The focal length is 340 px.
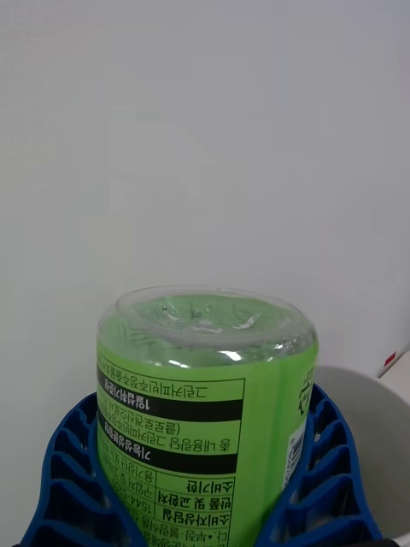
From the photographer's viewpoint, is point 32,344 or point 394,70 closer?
point 32,344

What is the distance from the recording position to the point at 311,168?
359 mm

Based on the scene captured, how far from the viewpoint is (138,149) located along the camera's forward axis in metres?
0.25

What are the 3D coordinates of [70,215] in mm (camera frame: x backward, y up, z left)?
(-239, 42, 95)

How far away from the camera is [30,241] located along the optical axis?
0.23 m

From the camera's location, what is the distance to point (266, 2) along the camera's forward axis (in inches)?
10.62

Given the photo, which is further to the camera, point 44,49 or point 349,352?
point 349,352

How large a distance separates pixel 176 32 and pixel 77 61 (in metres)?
0.07

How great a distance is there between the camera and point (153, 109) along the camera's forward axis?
9.76 inches

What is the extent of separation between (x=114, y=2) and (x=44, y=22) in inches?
1.85

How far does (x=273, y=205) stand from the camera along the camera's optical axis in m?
0.34

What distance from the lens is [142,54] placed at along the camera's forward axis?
0.755 feet

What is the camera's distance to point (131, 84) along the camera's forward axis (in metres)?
0.23

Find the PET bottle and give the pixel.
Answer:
[206, 377]

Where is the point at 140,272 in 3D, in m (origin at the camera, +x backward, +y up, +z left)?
(-0.284, 0.003, 0.053)

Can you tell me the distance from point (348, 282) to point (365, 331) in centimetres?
12.3

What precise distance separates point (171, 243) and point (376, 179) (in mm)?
307
